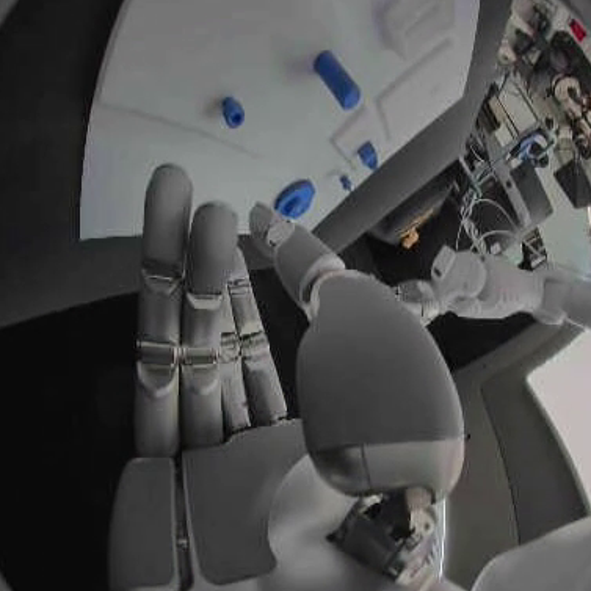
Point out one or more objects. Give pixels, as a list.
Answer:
- board (232, 35)

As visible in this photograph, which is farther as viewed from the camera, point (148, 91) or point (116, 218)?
point (116, 218)

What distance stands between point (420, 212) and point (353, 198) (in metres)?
1.24

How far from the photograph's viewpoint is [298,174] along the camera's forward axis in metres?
0.24

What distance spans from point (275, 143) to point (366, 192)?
12.30 inches

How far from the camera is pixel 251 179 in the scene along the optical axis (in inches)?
8.01

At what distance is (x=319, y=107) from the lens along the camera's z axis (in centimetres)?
16.3

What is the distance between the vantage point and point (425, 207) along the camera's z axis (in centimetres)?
129.1

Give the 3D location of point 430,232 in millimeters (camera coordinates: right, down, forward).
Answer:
(1938, -725, 2609)

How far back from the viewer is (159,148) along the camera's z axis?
11.4cm

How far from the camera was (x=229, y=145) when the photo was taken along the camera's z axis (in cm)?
14.9

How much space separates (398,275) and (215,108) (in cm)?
316.2

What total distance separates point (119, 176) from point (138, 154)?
2.0 centimetres

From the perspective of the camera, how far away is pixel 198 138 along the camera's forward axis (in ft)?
0.41

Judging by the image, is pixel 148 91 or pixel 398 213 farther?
pixel 398 213

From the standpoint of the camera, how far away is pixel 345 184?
11.05 inches

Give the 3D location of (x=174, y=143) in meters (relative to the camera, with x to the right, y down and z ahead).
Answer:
(-0.085, -0.087, 0.118)

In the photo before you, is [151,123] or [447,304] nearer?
[151,123]
